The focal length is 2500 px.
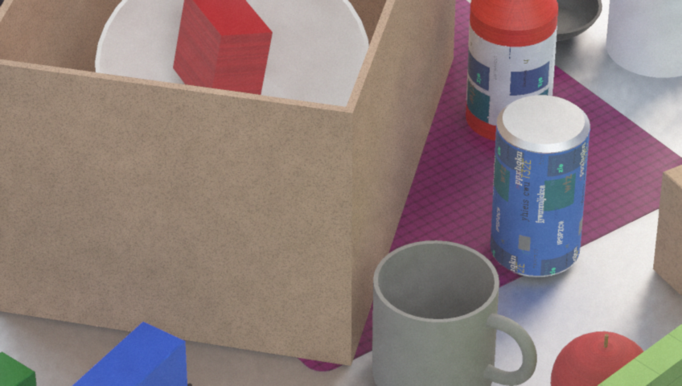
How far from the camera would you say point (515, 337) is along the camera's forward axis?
5.478ft

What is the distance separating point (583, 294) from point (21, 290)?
40.3 cm

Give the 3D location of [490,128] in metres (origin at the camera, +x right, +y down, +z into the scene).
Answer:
(0.116, -0.050, 1.942)

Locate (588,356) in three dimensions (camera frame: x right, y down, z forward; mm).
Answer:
(164, 109, 1661)

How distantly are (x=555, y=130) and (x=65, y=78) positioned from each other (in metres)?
0.352

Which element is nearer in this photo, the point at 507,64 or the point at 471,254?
the point at 471,254

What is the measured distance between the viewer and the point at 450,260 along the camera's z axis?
1.727m

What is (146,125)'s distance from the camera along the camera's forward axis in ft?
5.419

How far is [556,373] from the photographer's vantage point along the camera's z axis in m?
1.673

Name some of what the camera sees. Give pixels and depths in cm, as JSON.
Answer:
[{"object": "can", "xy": [539, 185], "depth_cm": 176.1}, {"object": "mug", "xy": [441, 342], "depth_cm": 166.8}]

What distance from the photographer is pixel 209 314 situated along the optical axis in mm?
1744

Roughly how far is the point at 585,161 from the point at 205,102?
0.300 meters

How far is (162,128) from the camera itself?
165.0cm

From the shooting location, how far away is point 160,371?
1674 millimetres

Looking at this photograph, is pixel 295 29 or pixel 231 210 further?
pixel 295 29

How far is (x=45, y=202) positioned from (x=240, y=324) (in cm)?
16.1

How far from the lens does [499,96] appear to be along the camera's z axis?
6.297ft

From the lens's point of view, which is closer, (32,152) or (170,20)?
(32,152)
